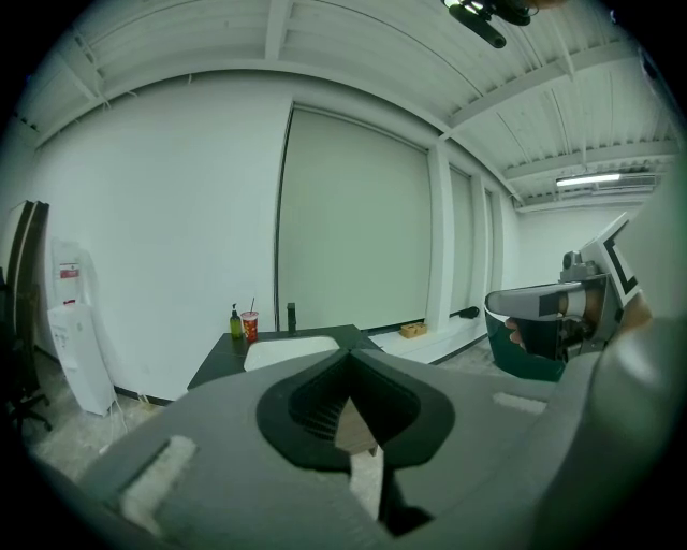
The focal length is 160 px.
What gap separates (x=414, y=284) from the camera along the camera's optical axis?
1.56 meters

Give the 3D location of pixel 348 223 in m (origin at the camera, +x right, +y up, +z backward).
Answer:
(0.029, 0.377, -1.256)

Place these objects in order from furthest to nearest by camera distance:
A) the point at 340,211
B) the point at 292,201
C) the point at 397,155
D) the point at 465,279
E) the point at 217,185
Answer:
the point at 465,279 > the point at 397,155 > the point at 340,211 > the point at 292,201 > the point at 217,185

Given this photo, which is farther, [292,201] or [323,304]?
[323,304]

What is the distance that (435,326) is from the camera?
1548mm

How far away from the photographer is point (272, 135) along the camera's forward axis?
2.717 feet

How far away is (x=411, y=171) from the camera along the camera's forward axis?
1.44 meters

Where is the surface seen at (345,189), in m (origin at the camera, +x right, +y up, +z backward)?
(0.003, 0.655, -1.217)

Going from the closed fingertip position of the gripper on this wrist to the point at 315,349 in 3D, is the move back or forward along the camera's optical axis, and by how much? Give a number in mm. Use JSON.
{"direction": "forward", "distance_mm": 699}

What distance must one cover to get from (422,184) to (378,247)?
35.54 inches

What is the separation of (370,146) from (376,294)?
1.36 meters

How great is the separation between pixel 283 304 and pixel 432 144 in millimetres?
2213

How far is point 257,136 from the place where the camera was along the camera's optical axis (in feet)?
2.60

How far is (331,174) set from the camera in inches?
45.91

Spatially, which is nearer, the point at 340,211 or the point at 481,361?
the point at 340,211

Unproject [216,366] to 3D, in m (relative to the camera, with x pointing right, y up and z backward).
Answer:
(-0.495, -0.370, -0.475)

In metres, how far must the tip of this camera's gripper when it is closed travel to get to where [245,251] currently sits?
0.95

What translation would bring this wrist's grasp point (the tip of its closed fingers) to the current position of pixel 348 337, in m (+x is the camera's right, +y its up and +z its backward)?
(0.012, -0.309, -0.734)

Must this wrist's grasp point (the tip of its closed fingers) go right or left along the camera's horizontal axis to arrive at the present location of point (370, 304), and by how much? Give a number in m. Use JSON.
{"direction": "right", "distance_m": 0.223}

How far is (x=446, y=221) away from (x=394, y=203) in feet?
1.96

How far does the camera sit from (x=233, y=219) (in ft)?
2.63

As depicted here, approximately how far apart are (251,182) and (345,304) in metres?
1.10

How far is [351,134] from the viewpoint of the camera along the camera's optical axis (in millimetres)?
1185

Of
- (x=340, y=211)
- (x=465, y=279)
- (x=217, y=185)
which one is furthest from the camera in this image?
(x=465, y=279)

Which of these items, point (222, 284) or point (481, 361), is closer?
point (222, 284)

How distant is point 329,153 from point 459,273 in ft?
6.64

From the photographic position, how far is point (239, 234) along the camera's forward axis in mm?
824
